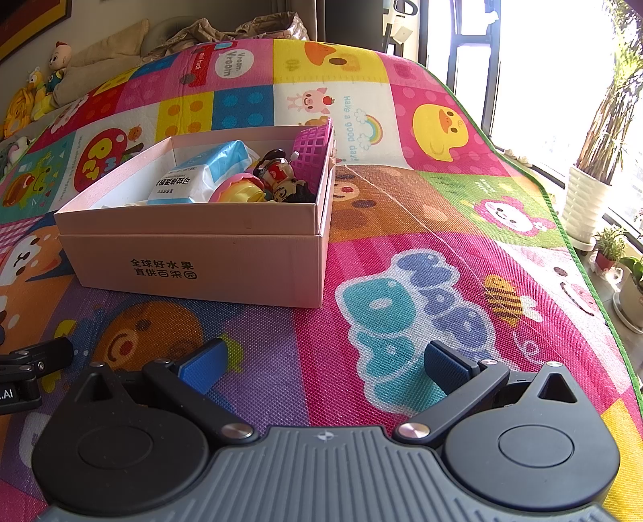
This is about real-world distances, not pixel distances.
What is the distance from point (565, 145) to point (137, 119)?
2.40m

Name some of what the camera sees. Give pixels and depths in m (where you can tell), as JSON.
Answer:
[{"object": "pink mesh basket", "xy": [312, 147]}, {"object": "colourful play mat", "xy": [402, 241], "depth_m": 0.238}, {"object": "pale pink cardboard box", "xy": [201, 261], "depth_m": 0.162}, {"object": "blue-and-white packet", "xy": [201, 177], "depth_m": 0.207}]

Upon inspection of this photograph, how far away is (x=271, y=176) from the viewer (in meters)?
0.23

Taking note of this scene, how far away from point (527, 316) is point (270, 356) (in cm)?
16.9

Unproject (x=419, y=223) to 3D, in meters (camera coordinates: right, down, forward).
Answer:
(0.085, -0.044, 0.262)

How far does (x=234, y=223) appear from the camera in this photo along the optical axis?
0.15 metres

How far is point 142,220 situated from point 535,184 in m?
0.58

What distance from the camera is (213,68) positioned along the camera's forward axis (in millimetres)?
418

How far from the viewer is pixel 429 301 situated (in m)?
0.18

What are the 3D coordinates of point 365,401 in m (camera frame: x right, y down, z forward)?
(0.019, 0.062, 0.133)

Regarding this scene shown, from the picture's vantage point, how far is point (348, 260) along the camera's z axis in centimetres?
21.8

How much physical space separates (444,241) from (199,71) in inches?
19.75

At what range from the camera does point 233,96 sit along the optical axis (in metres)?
0.42

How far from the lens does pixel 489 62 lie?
5.997 feet

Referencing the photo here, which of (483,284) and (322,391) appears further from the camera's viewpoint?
(483,284)

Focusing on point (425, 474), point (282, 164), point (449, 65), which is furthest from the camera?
point (449, 65)

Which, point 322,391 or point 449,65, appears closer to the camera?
point 322,391

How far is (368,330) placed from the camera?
167mm
